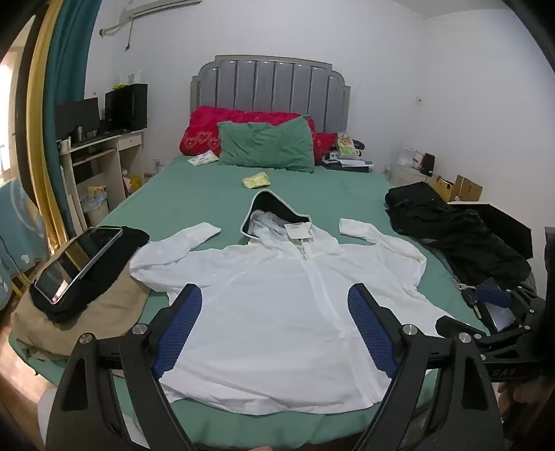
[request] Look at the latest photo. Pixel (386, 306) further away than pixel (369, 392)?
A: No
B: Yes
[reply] B
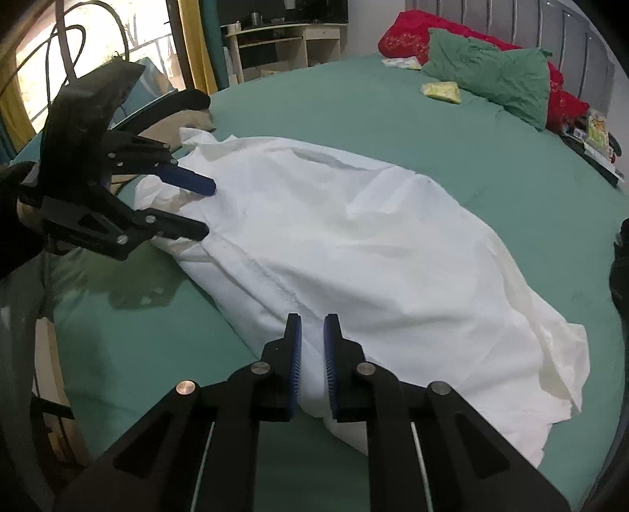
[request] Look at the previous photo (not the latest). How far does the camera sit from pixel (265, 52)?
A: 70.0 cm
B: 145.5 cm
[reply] B
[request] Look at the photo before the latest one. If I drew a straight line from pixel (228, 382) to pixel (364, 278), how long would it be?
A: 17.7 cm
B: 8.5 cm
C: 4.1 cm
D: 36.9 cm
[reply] D
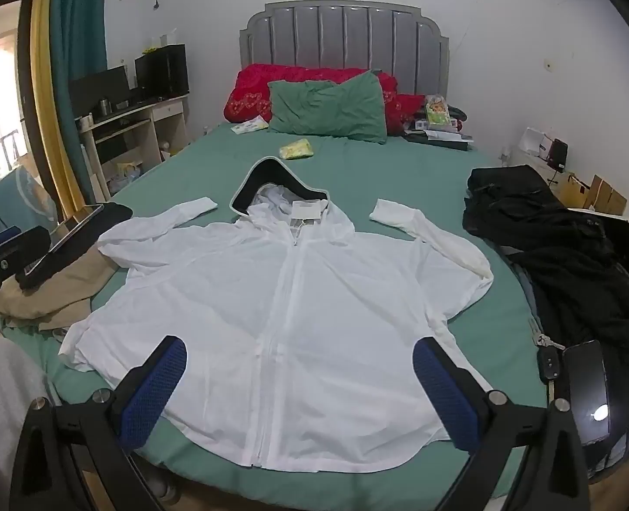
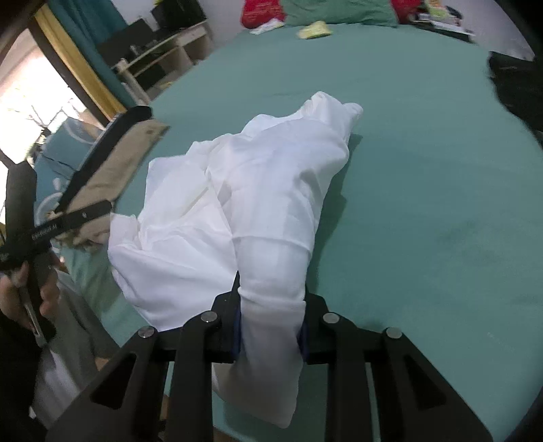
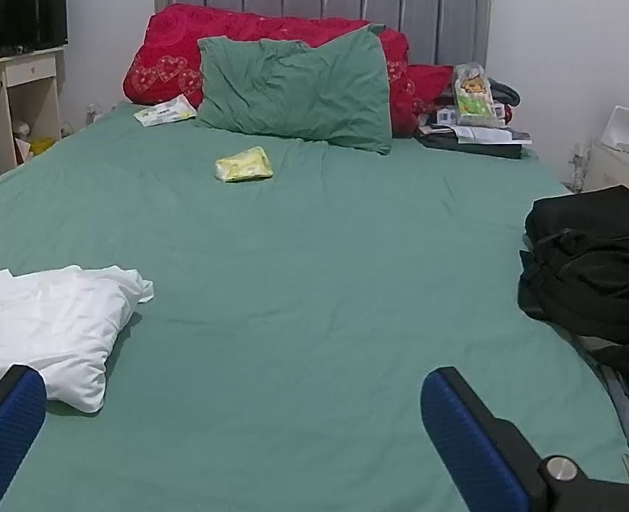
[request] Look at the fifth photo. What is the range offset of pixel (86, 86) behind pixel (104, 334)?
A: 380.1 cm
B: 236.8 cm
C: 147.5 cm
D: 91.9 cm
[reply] C
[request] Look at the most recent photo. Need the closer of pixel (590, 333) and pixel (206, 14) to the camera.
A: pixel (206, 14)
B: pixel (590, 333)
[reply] B
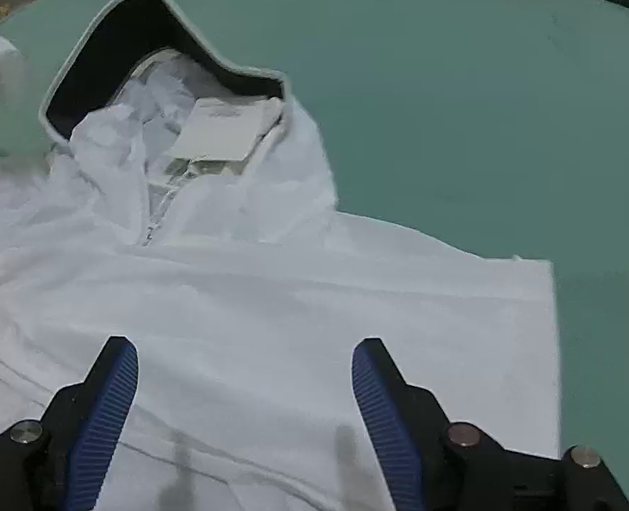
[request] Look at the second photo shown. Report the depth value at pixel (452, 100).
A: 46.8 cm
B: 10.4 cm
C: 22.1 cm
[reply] A
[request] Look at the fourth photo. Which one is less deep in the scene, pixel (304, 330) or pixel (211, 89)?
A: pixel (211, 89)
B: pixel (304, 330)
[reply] B
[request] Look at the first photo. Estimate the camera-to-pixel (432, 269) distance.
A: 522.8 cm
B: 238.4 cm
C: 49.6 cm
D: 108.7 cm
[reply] C
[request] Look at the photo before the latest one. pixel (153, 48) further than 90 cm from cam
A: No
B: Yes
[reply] B
